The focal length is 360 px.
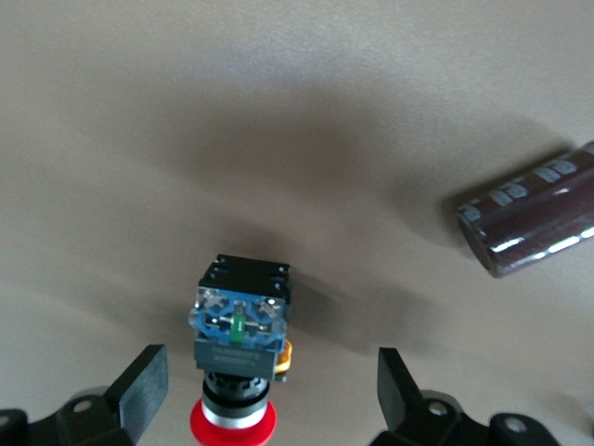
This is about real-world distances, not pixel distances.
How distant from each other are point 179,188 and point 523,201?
0.127 meters

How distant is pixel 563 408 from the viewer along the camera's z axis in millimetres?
173

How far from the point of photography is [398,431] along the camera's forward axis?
9.3 cm

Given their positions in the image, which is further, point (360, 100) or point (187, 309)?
point (187, 309)

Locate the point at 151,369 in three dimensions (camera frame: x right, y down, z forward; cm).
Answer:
(-5.6, 5.5, 13.6)

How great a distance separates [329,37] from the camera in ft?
0.408

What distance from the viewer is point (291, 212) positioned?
0.147m

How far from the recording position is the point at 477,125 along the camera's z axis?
13.1 centimetres

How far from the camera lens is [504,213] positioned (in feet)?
0.397

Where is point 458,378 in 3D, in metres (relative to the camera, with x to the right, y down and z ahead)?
(0.077, 0.074, 0.171)

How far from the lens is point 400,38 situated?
12.3 cm

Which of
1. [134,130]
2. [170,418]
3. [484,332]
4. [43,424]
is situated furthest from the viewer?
[170,418]

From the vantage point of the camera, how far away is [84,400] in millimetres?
109

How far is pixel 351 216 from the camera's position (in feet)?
0.479

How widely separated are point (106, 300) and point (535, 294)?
0.633ft

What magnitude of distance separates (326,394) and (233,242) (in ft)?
0.299

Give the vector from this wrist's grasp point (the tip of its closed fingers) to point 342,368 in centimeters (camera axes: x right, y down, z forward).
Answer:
(3.1, 1.0, 0.9)

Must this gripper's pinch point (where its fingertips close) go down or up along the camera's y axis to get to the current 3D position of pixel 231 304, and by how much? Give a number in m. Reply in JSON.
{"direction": "up", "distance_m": 0.030}

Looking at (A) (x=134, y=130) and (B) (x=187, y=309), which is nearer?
(A) (x=134, y=130)

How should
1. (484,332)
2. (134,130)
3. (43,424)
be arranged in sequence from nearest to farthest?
1. (43,424)
2. (134,130)
3. (484,332)

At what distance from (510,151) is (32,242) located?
20.3 centimetres

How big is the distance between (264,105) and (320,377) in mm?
129

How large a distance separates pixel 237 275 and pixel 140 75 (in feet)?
0.273

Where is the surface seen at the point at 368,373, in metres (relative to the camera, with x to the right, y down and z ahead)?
(0.033, 0.072, 0.173)

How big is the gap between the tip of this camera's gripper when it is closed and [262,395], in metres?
0.018

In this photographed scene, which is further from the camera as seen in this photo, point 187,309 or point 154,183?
point 187,309

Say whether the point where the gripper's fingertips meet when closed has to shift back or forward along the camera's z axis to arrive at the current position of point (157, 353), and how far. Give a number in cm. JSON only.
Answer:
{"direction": "back", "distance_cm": 2.2}
